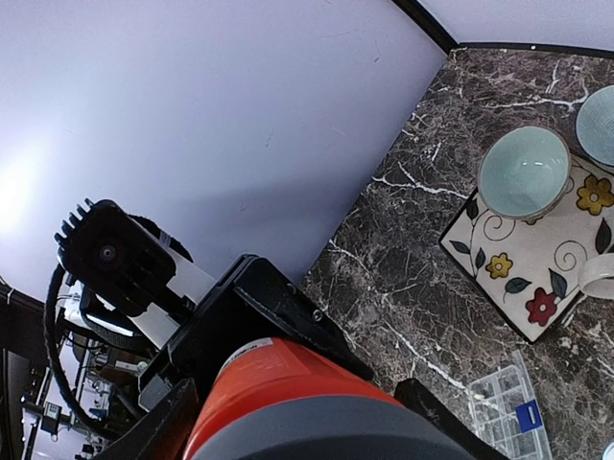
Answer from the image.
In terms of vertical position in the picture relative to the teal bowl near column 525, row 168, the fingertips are further down.
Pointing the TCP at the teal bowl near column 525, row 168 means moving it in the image up.
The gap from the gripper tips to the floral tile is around 34.8 centimeters.
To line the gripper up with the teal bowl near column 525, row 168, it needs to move 27.2 centimeters to the right.
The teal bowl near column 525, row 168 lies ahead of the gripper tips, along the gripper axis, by 26.6 centimeters.
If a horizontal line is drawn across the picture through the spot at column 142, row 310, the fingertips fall below it.
